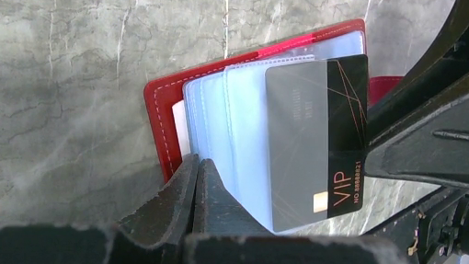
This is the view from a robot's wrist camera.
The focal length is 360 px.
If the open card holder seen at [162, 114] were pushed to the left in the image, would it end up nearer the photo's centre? no
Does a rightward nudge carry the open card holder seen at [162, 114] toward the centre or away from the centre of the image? toward the centre
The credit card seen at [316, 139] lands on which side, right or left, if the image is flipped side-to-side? left
